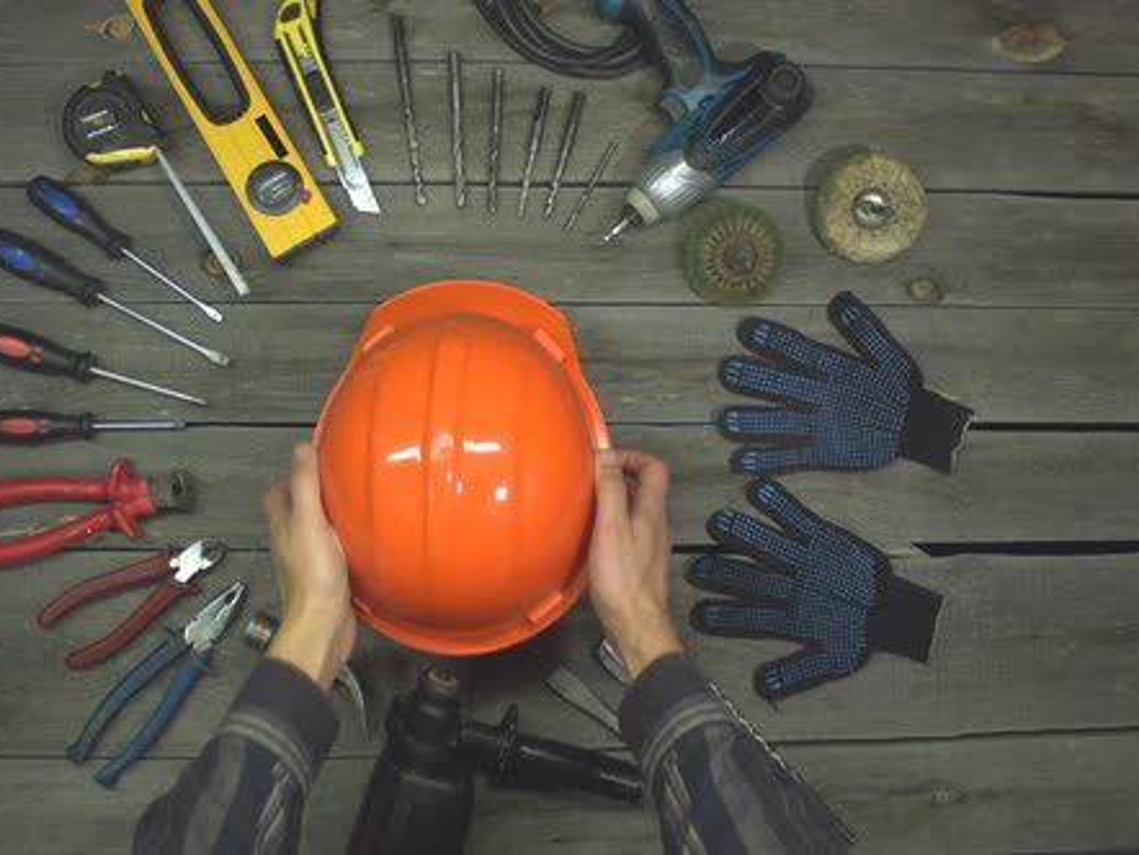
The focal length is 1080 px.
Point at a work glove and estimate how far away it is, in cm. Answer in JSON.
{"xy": [807, 593], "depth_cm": 94.5}
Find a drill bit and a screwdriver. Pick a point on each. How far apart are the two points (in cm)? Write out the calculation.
Drill bit: pixel (408, 109), depth ≈ 99.2 cm
Screwdriver: pixel (68, 279), depth ≈ 94.7 cm
Gap across the image ≈ 33.8 cm
Depth gap = 99.2 - 94.7 = 4.5 cm
Distance = √(gap across the image² + depth gap²) = √(33.8² + 4.5²) = 34.1 cm
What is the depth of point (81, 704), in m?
0.933
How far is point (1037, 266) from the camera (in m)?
1.013
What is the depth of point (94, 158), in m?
0.979
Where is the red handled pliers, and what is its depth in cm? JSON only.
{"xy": [68, 490], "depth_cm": 91.0}
